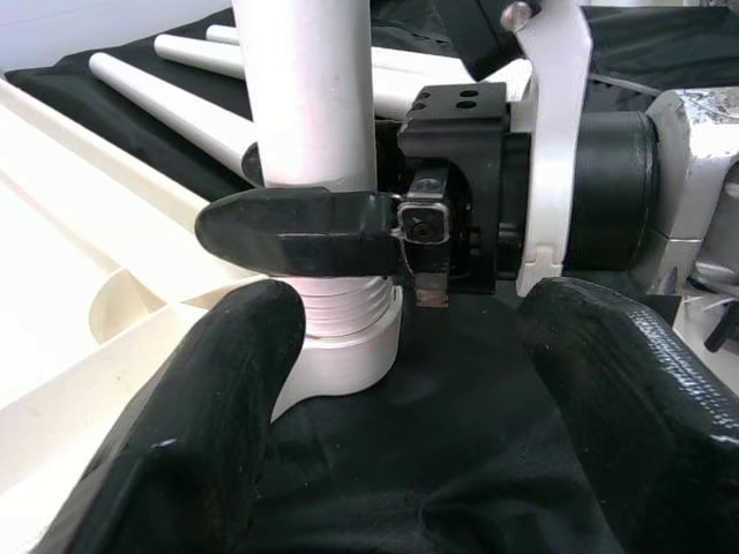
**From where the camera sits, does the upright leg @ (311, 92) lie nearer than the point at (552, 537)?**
yes

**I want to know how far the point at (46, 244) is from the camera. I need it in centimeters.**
approximately 24.5 centimeters

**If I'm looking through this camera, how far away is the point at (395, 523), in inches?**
approximately 6.3 inches

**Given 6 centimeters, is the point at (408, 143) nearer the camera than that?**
no

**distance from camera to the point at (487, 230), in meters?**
approximately 0.123 meters

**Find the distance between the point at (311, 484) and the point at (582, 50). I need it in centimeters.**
approximately 15.9 centimeters

